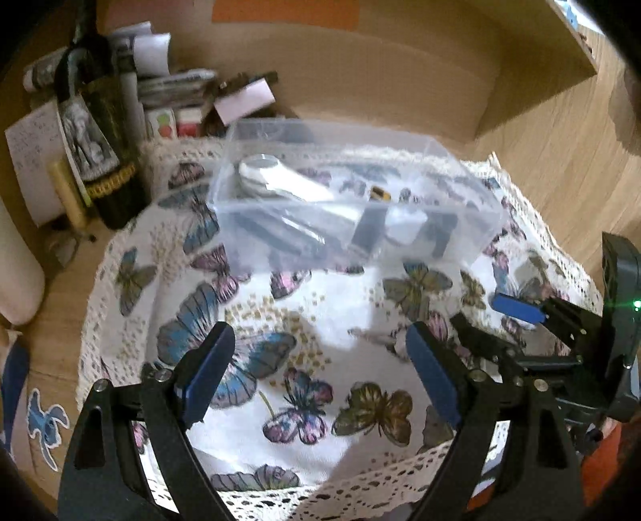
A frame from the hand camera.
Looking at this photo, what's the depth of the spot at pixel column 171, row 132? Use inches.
Roughly 9 inches
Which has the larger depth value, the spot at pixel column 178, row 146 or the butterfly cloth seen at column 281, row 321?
The spot at pixel column 178, row 146
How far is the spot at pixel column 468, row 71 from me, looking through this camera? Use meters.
Roughly 0.30 meters
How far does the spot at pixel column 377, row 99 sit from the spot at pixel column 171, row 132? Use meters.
Roughly 0.32 meters
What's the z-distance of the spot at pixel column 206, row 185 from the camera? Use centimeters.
Roughly 25 centimeters
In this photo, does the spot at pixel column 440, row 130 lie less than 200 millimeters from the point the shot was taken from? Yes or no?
No
